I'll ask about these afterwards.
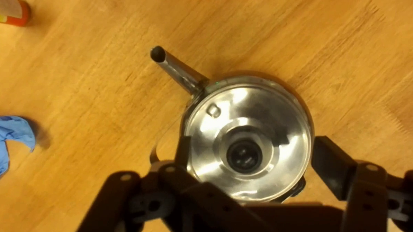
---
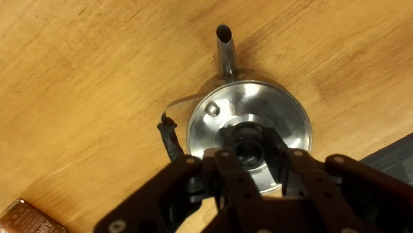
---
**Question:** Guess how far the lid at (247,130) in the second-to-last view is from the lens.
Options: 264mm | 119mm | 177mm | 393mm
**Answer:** 177mm

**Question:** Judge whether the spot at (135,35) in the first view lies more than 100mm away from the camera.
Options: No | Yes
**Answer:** Yes

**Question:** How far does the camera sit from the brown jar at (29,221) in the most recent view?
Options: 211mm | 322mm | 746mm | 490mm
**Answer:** 322mm

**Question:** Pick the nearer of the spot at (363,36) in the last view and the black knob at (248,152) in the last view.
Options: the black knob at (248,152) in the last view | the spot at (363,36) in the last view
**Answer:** the black knob at (248,152) in the last view

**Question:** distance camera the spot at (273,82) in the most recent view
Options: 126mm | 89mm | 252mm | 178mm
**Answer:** 178mm

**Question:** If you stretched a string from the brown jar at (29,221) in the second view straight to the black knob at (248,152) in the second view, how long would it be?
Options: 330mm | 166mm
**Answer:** 330mm

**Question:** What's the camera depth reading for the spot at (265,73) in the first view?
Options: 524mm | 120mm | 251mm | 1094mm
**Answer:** 251mm

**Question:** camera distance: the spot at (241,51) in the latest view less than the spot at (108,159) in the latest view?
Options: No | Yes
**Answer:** Yes

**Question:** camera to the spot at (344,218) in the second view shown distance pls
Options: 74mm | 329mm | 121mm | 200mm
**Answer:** 74mm

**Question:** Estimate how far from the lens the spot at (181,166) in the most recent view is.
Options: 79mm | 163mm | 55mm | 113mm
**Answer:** 113mm

